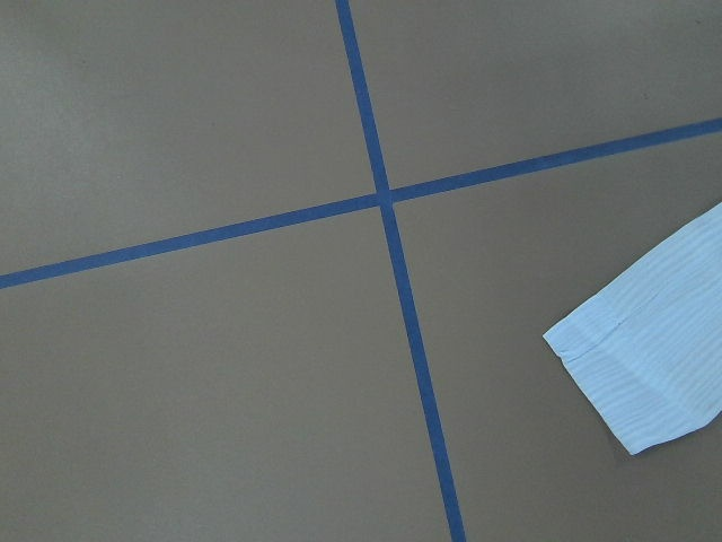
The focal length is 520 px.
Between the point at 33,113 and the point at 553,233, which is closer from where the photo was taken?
the point at 553,233

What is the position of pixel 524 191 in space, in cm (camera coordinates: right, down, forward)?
(12.0, -6.1, 38.9)

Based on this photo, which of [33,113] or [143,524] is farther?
[33,113]

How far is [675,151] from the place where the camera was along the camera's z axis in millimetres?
385

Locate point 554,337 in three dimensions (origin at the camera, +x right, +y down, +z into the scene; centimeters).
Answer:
(13.9, 4.5, 37.8)

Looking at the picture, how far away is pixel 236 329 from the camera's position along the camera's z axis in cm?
39.2

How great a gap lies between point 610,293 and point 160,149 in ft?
1.160

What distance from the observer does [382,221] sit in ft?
1.287

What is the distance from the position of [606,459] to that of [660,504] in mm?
48

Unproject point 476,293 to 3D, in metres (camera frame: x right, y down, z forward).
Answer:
(0.084, 0.014, 0.385)

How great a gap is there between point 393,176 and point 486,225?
0.078m

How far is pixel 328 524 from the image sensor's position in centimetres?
37.8

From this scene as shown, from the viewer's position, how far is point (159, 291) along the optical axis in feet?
1.302

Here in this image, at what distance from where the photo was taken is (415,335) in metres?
0.384

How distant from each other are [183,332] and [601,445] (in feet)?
1.034

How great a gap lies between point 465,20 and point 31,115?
347 mm

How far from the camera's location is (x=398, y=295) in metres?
0.387

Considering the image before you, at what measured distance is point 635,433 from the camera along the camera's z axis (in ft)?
1.211

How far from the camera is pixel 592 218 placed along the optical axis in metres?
0.384

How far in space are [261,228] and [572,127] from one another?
0.245m
